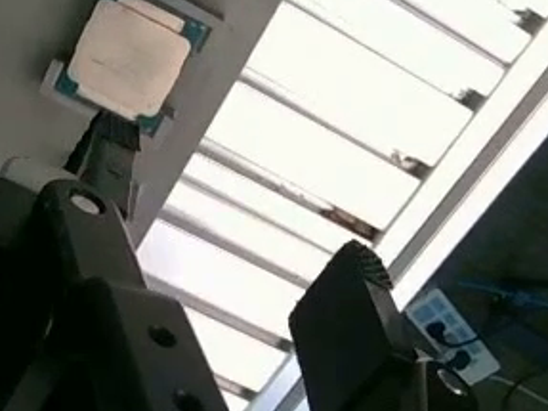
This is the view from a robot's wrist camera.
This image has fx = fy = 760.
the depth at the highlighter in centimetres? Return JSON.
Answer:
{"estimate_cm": null}
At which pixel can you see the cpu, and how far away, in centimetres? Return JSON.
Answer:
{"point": [130, 54], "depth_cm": 31.4}
